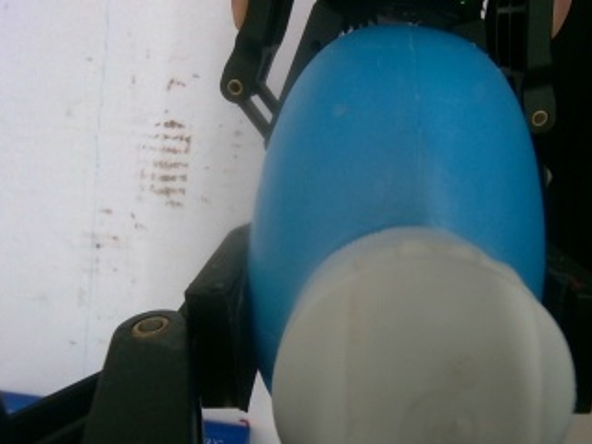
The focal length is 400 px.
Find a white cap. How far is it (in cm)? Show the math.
Position in the image: (424, 357)
Endpoints: (283, 335), (561, 335)
Apparent size = 561 − 283 = 278 px
Physical size ≈ 3.7 cm
Depth = focal length × physical size / apparent size = 400 × 3.7 / 278 = 5.3 cm
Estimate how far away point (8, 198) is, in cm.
34.3
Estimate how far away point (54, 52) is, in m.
0.327
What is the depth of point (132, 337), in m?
0.066
